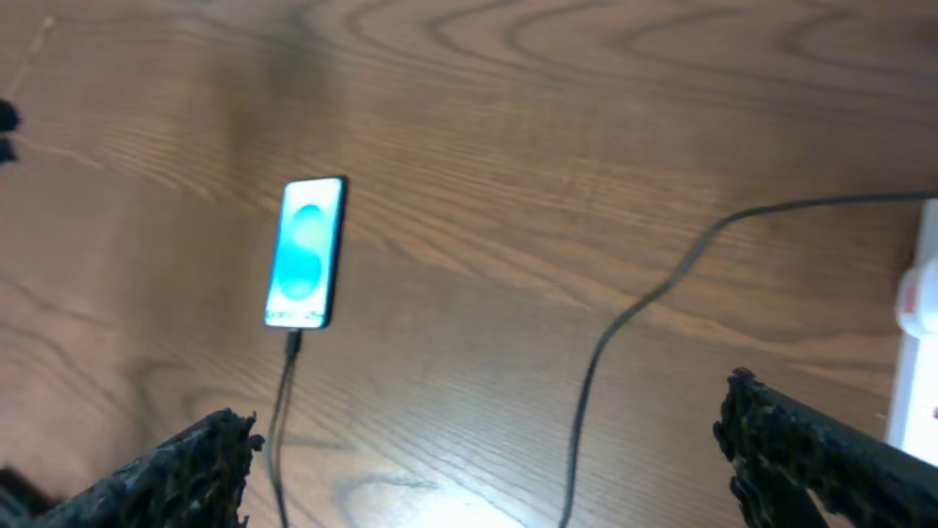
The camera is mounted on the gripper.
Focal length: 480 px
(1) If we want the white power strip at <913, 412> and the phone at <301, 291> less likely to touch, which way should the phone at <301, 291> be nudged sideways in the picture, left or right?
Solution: Left
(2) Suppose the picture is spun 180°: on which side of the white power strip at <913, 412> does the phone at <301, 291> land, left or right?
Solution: Right
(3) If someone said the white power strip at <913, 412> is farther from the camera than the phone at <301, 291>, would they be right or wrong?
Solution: Wrong
